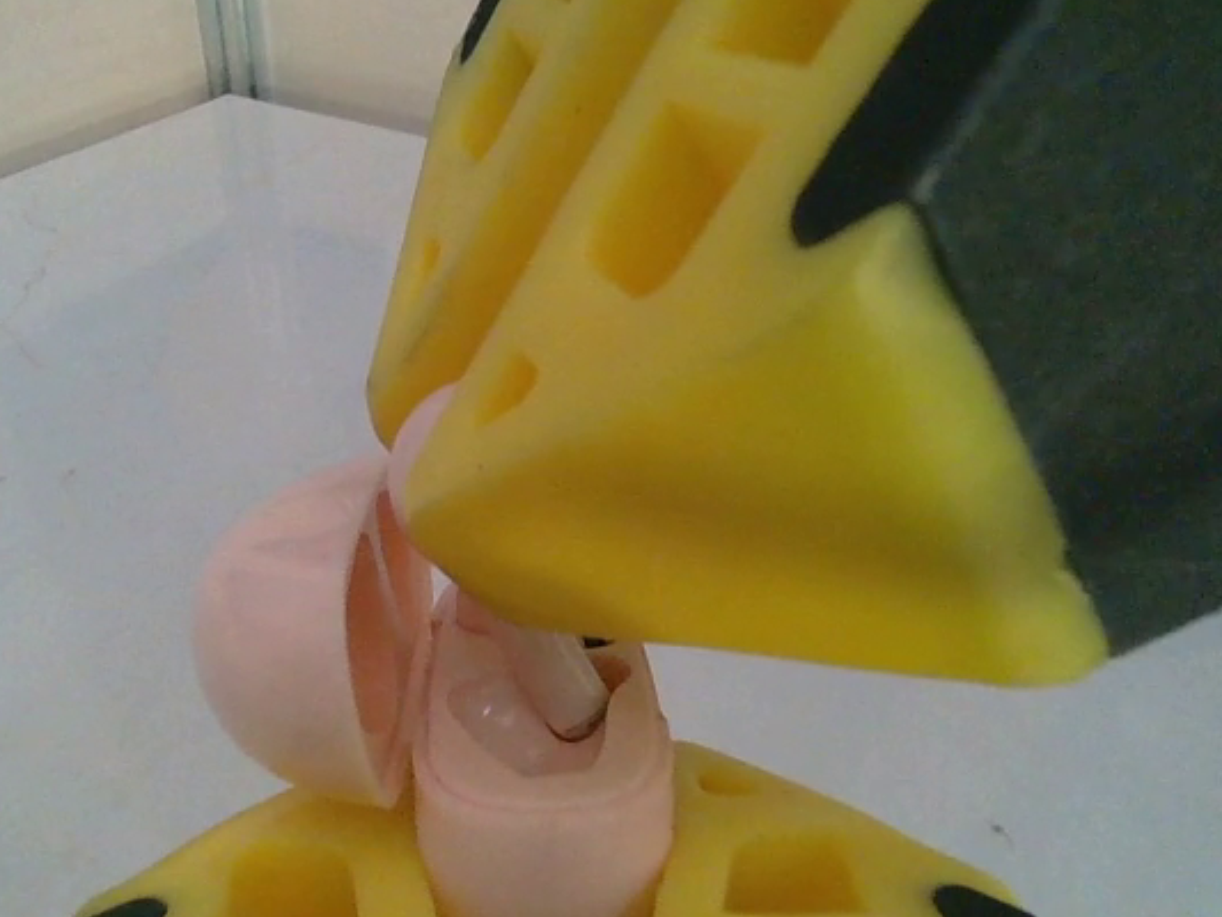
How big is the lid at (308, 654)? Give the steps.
Real size ≈ 2.5 cm
Edge pixels: (285, 778), (344, 465)
Apparent size = √((344 - 285)² + (778 - 465)²) = 319 px
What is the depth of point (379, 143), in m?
0.62
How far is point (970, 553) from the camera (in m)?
0.04
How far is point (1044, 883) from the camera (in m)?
0.23
